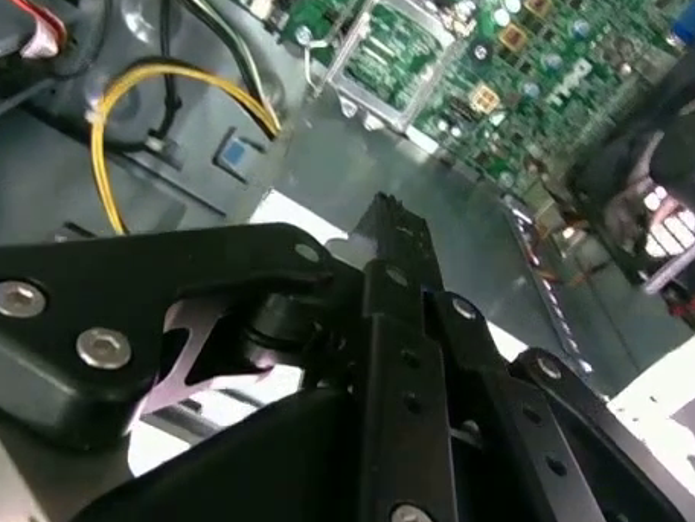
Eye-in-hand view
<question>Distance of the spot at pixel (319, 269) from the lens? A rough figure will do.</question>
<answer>11 centimeters</answer>
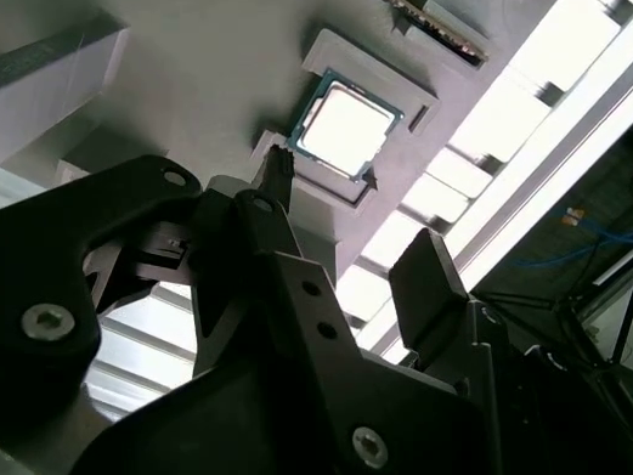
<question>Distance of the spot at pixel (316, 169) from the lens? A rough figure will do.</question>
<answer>22 centimeters</answer>
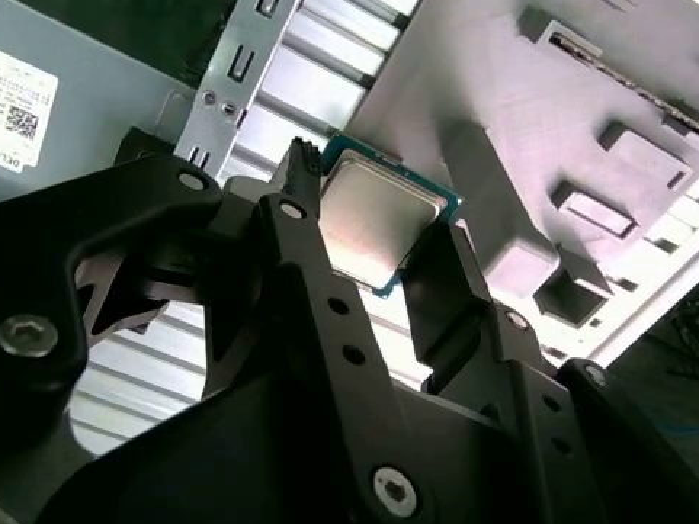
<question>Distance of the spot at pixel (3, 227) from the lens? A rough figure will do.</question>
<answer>8 centimeters</answer>
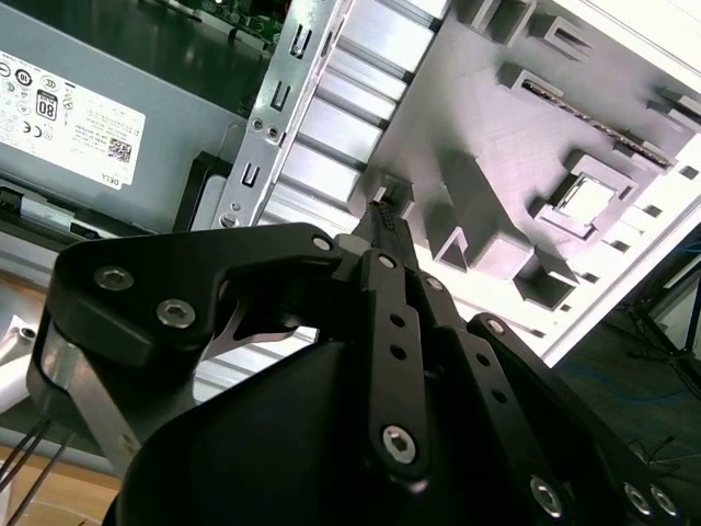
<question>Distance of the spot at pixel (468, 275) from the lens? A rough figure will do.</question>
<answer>42 centimeters</answer>
